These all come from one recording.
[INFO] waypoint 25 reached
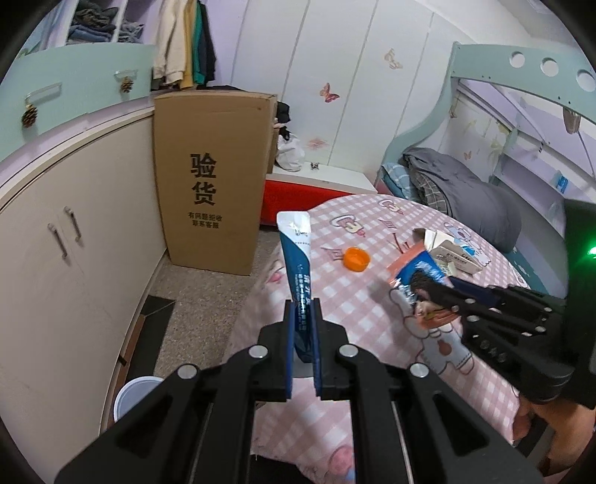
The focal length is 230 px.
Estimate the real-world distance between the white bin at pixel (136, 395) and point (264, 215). 112.2 centimetres
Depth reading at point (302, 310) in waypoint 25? 11.8 centimetres
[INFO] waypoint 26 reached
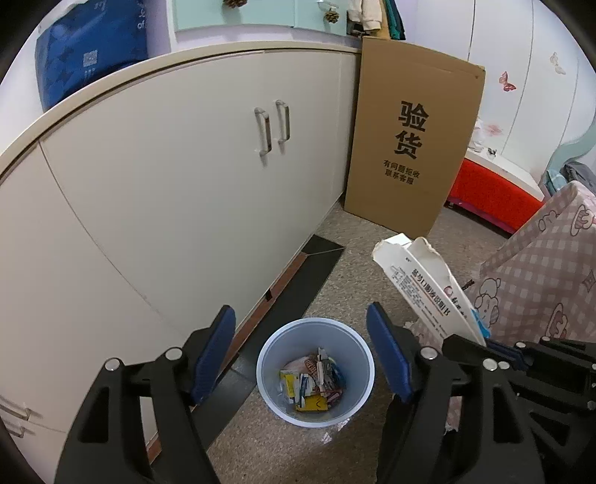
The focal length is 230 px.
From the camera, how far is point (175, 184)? 28.8 centimetres
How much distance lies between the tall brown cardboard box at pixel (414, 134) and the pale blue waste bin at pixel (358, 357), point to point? 74.6 centimetres
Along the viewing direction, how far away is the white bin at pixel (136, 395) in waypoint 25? 41.3 centimetres
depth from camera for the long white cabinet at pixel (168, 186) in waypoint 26 27.9 centimetres
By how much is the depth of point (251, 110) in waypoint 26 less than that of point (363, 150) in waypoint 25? 107.6 centimetres
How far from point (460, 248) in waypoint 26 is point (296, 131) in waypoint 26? 97.3 centimetres
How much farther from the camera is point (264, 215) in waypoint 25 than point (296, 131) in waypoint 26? 82.0 centimetres
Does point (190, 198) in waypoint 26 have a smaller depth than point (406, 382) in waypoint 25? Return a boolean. False
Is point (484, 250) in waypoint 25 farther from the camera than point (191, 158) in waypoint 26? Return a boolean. True
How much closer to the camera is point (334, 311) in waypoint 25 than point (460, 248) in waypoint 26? 75.2 centimetres
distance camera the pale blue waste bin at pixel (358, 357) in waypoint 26 47.2 centimetres
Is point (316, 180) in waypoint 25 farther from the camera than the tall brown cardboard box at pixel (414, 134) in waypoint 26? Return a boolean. True
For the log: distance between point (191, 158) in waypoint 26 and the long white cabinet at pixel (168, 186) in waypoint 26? 5.5 centimetres
